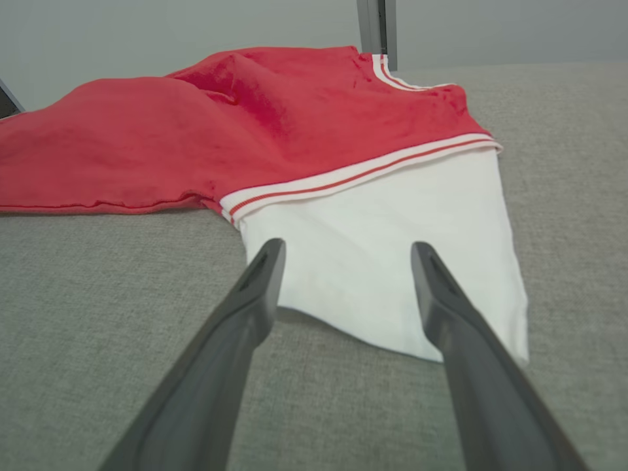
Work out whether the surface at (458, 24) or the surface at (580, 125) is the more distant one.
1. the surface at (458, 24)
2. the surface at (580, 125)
1.

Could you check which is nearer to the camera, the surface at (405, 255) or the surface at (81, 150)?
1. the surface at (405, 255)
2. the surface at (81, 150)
1.

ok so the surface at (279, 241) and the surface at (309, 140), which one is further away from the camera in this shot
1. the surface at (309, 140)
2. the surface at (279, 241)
1.

